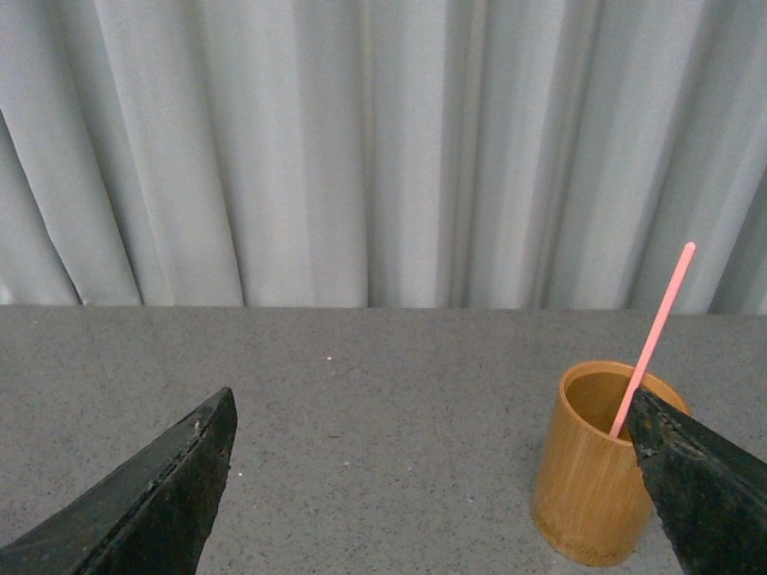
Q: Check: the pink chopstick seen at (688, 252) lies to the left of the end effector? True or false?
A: false
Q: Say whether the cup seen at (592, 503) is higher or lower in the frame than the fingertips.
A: The cup seen at (592, 503) is lower in the frame.
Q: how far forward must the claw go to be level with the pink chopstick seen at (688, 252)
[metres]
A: I'd say 0.218 metres.
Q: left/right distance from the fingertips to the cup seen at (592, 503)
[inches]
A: That's 5.2 inches right.
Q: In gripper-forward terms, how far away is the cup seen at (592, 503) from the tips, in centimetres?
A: Approx. 12.9 centimetres.
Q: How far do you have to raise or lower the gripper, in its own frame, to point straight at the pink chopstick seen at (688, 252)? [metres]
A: It's 0.067 metres down.
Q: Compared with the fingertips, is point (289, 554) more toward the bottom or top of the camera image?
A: Point (289, 554) is closer to the bottom edge than the fingertips.
